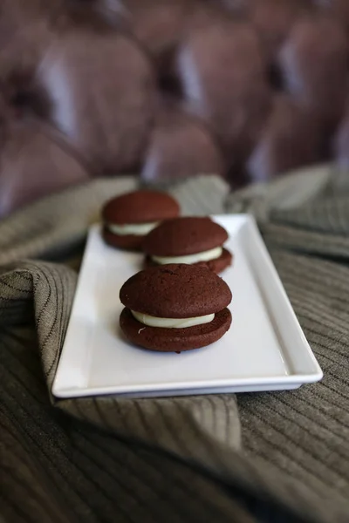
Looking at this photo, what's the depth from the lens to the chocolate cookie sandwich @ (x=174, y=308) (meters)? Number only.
0.509
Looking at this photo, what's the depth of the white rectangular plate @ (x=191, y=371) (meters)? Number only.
0.501
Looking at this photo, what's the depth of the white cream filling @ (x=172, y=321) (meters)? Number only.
0.517
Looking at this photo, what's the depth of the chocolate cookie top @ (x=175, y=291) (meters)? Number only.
0.516
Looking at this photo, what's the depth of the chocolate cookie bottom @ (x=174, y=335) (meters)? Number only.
0.512
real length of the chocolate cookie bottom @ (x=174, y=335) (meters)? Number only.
0.063
